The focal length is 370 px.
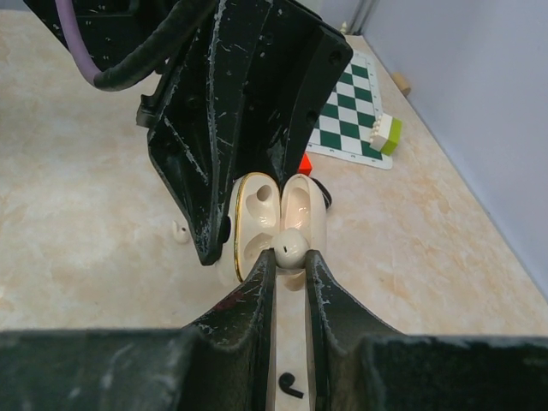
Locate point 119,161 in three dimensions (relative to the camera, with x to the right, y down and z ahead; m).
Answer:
(-0.194, -0.056, 0.483)

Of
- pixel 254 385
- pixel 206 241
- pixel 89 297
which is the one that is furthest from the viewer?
pixel 89 297

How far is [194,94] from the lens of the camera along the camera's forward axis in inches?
7.42

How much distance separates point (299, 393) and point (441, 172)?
45.7 centimetres

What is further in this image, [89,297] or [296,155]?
[89,297]

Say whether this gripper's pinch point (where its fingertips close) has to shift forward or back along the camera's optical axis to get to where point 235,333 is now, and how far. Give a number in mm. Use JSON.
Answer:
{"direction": "back", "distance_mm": 76}

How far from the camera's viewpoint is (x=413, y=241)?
53.3 cm

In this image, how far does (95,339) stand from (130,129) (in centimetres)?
52.4

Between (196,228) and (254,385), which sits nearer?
(254,385)

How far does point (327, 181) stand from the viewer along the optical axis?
0.555 meters

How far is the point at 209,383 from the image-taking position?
0.047 metres

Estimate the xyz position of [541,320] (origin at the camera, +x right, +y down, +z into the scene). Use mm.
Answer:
(396, 171, 511)

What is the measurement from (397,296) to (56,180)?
0.440 metres

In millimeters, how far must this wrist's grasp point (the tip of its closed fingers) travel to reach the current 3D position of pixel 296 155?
64

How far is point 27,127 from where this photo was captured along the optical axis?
1.569ft

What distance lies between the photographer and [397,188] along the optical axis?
0.587m

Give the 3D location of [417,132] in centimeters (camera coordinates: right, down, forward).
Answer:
(27.5, -14.0, 68.8)

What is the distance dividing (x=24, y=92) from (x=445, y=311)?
0.627 metres

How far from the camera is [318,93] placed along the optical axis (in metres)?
0.191

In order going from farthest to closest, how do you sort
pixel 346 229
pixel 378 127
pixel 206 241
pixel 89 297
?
pixel 378 127 → pixel 346 229 → pixel 89 297 → pixel 206 241

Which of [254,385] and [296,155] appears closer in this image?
[254,385]

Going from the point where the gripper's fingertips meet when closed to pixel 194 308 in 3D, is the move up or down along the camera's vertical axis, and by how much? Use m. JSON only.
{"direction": "down", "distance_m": 0.089}

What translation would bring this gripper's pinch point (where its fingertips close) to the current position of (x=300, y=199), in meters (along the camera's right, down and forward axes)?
(0.004, -0.024, 0.021)

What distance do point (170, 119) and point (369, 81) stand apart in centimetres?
63.3

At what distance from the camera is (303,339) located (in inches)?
16.20

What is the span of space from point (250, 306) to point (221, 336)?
20 millimetres

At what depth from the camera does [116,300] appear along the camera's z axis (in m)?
0.388
